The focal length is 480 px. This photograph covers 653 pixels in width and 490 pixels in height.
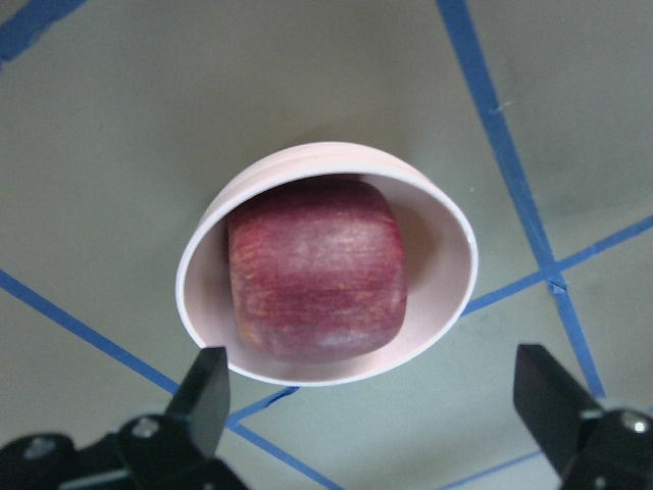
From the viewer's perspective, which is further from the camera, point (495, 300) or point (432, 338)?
point (495, 300)

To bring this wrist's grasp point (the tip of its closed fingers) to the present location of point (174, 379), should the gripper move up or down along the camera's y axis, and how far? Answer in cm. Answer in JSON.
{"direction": "down", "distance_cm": 4.6}

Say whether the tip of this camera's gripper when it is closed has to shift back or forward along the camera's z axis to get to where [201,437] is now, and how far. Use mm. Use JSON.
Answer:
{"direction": "back", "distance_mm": 42}

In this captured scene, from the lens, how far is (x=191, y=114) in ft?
0.64

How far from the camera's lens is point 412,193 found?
0.20 meters

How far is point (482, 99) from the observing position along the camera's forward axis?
0.21 meters

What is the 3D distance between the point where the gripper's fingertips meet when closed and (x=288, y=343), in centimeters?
3.7

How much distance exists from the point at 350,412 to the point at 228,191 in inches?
9.02

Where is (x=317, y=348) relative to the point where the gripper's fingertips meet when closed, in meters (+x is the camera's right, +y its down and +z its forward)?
(-0.018, 0.002, 0.023)

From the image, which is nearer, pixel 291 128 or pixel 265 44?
pixel 265 44

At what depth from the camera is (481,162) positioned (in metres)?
0.23

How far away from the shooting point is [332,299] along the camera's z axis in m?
0.17

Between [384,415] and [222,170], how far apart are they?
0.23 metres

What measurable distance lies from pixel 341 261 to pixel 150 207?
101 millimetres

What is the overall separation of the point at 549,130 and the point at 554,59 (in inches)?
1.30

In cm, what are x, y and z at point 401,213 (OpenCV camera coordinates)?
(3.0, -1.3, 21.5)

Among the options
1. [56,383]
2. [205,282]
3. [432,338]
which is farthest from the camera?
[56,383]

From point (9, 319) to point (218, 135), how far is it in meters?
0.16

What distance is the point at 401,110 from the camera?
20.4 cm

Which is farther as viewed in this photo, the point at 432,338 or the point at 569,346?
the point at 569,346

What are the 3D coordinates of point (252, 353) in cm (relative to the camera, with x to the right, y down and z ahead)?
(-3.7, 5.0, 21.4)

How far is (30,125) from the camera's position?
0.19 meters

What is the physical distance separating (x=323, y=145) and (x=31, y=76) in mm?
112

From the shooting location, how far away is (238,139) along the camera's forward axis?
8.01 inches

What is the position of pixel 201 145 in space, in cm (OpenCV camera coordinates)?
(-5.7, -4.2, 20.3)

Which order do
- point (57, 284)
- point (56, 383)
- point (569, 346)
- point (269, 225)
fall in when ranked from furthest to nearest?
point (569, 346), point (56, 383), point (57, 284), point (269, 225)

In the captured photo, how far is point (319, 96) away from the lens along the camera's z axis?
196 millimetres
